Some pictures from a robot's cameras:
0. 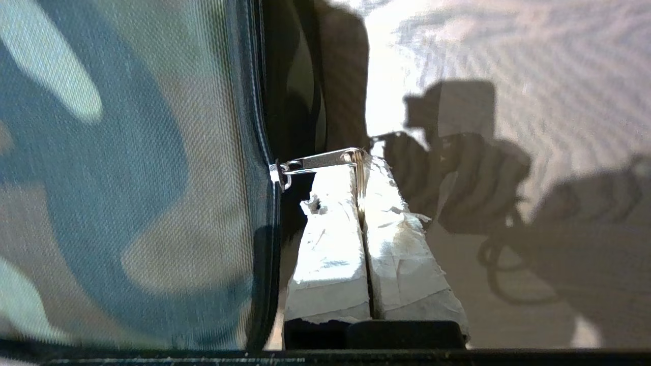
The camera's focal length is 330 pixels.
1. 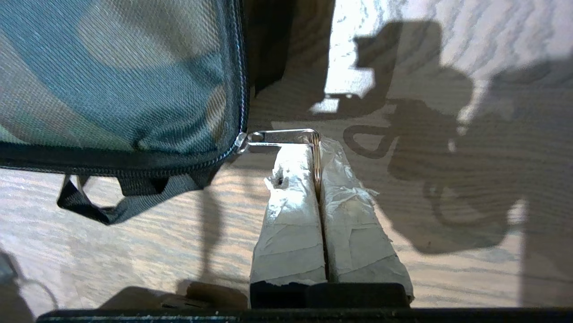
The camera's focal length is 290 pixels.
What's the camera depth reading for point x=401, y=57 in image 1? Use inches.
9.1 inches.
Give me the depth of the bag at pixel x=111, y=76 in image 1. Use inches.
4.1 inches.
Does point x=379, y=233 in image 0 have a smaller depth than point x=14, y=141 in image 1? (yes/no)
Yes.
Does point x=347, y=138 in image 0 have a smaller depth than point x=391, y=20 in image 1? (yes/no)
No.
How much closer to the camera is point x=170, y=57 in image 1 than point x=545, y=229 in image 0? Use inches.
6.3 inches.
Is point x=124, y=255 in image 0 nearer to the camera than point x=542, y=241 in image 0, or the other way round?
Point x=124, y=255 in image 0.
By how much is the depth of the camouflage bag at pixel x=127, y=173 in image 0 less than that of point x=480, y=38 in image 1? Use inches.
4.0 inches.
